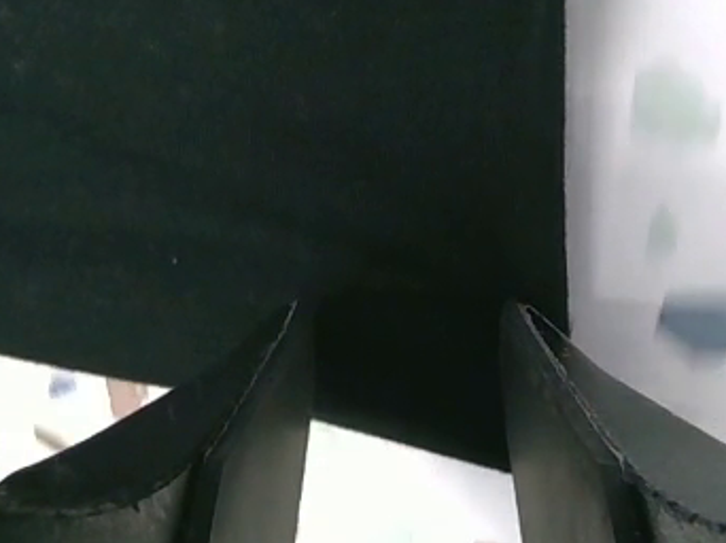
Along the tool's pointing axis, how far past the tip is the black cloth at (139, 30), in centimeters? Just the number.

4.5

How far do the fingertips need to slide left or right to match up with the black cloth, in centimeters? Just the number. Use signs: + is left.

5.0

